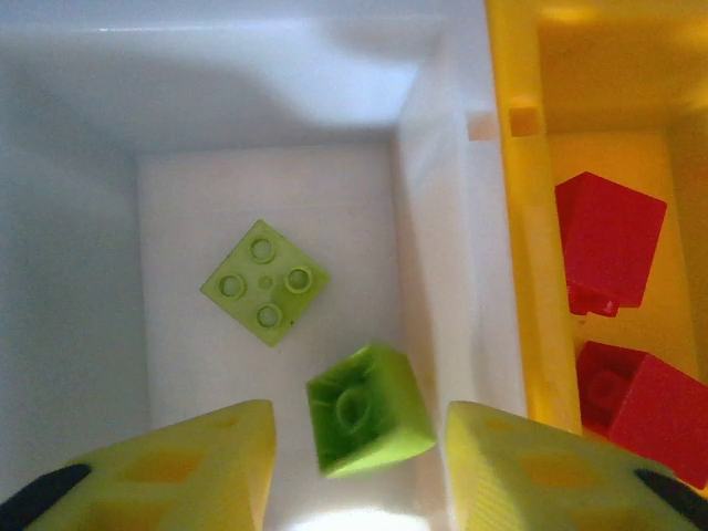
Edge to edge, the flat green plate spans 0.032 m.
Of the two, the yellow-orange bin at pixel (520, 221) and the white bin at pixel (90, 278), the one nearest the camera is the yellow-orange bin.
The distance from the camera to the lime green brick is 0.126 m.
The distance from the white bin at pixel (90, 278) to the flat green plate at pixel (267, 290) is 0.053 m.
